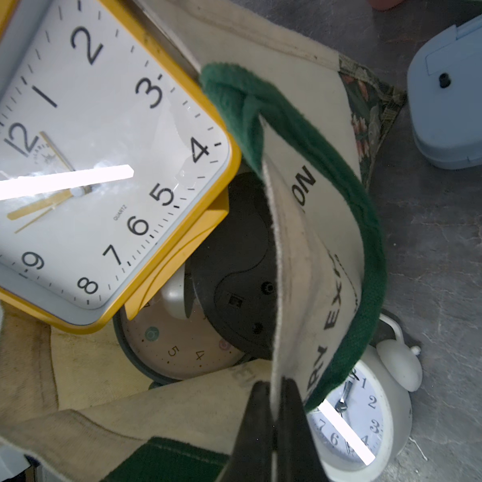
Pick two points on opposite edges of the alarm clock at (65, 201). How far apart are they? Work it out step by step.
Actual span ≈ 15.0 cm
Edge pixels: (18, 307), (144, 29)
Apparent span = √((144 - 18)² + (307 - 29)²) = 305 px
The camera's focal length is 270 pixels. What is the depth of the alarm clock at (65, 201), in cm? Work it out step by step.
Distance = focal length · actual span / apparent span = 270 · 15.0 / 305 = 13.3 cm
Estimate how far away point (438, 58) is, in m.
0.194
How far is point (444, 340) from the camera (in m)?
0.198
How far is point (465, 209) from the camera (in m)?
0.202
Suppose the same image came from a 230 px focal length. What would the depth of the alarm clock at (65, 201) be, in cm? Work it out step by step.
Distance = focal length · actual span / apparent span = 230 · 15.0 / 305 = 11.3 cm
